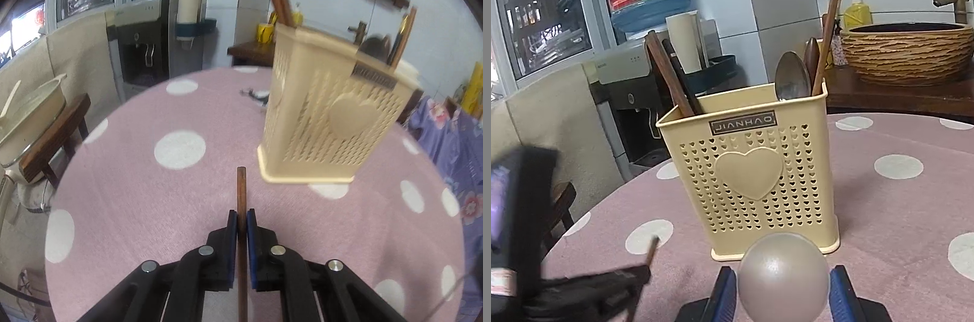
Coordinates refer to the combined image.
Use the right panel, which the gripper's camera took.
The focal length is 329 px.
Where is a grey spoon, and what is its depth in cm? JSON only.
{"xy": [783, 290], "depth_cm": 11.7}
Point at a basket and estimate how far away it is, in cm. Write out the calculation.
Position in the image: (752, 173)
Edge pixels: (680, 178), (829, 166)
Size in pixels = sqrt((829 - 680)**2 + (178 - 166)**2) = 149 px
Real size ~ 13.0 cm
Distance = focal length * real size / size in pixels = 329 * 13.0 / 149 = 28.7 cm
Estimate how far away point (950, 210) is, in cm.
32.7
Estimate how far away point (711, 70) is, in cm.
84.3
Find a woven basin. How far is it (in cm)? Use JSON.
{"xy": [907, 50], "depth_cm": 66.6}
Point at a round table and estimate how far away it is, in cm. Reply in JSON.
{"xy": [970, 274], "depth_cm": 24.7}
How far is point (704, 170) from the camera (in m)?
0.274
